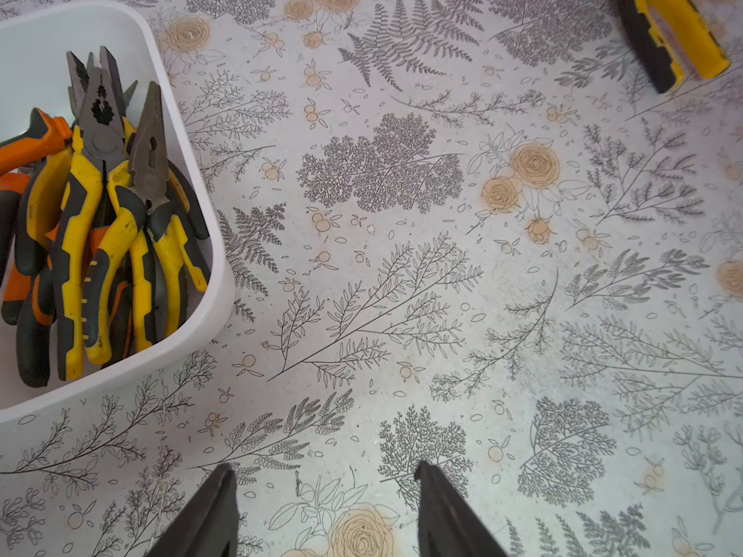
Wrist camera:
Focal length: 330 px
Q1. From which side should air be blown at the pliers near column 688, row 32 to move it toward the photo's middle, left or right?
A1. right

Q2. After the wrist spins the camera 360 degrees about its viewing axis, where does the pliers near column 688, row 32 appear, right or left?
A2. right

